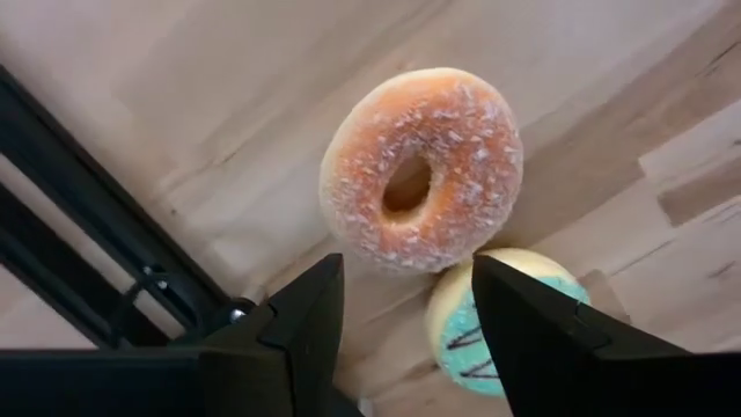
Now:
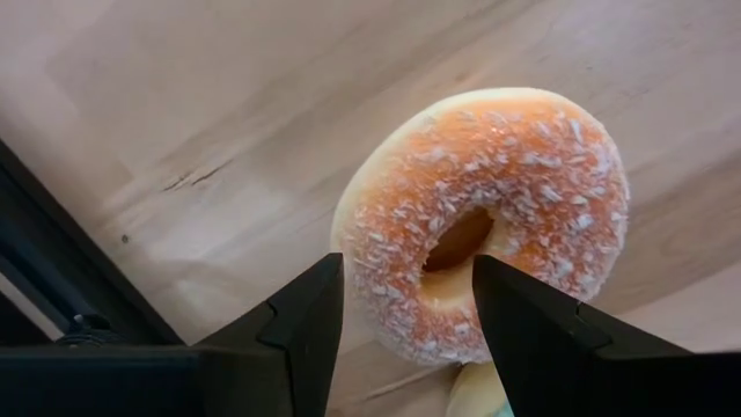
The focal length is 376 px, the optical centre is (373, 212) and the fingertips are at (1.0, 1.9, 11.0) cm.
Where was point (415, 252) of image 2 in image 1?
[372, 188]
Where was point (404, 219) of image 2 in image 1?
[361, 165]
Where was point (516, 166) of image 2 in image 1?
[429, 120]
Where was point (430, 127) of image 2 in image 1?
[373, 101]
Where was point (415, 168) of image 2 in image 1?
[364, 130]
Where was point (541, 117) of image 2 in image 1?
[443, 86]
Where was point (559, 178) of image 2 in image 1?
[459, 125]
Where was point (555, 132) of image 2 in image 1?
[452, 94]
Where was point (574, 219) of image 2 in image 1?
[475, 153]
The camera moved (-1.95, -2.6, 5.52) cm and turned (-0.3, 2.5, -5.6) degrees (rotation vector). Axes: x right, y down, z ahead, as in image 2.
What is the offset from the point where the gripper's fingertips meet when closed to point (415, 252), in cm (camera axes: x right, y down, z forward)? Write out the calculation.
Match in image 1: (372, 188)
Lens distortion: small
Corrected for the turn = (372, 188) rotated by (0.3, -2.5, 5.6) degrees = (358, 185)
Disparity in y = 185 − 252 = -67 px
Pixels from centre = 185 − 212 = -27 px
Depth = (focal length × move down − pixels from centre × move ahead) ÷ disparity = (376 × (-2.6) − (-27) × 5.52) ÷ (-67) = (-977.6 − (-149.04)) ÷ (-67) = -828.56 ÷ (-67) = 12.4 cm
Right of the camera = (x − centre x) × depth ÷ focal length = (415 − 373) × 12.4 ÷ 376 = 1.4 cm
Down from the camera = (y − centre y) × depth ÷ focal length = (252 − 212) × 12.4 ÷ 376 = 1.3 cm
Offset = (right, down, depth) − fingertips = (1.4, 1.3, 12.4) − (1.0, 1.9, 11.0) = (0.4, -0.6, 1.4) cm
Would the fingertips close on that exact spot? no
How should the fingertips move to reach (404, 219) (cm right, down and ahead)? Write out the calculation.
Match in image 1: (361, 165)
Lens distortion: small
Corrected for the turn = (361, 165) rotated by (0.3, -2.5, 5.6) degrees = (349, 161)
Disparity in y = 161 − 219 = -58 px
Pixels from centre = 161 − 212 = -51 px
Depth = (focal length × move down − pixels from centre × move ahead) ÷ disparity = (376 × (-2.6) − (-51) × 5.52) ÷ (-58) = (-977.6 − (-281.52)) ÷ (-58) = -696.08 ÷ (-58) = 12.0 cm
Right of the camera = (x − centre x) × depth ÷ focal length = (404 − 373) × 12.0 ÷ 376 = 1.0 cm
Down from the camera = (y − centre y) × depth ÷ focal length = (219 − 212) × 12.0 ÷ 376 = 0.2 cm
Offset = (right, down, depth) − fingertips = (1.0, 0.2, 12.0) − (1.0, 1.9, 11.0) = (0.0, -1.7, 1.0) cm
Would the fingertips close on that exact spot? no
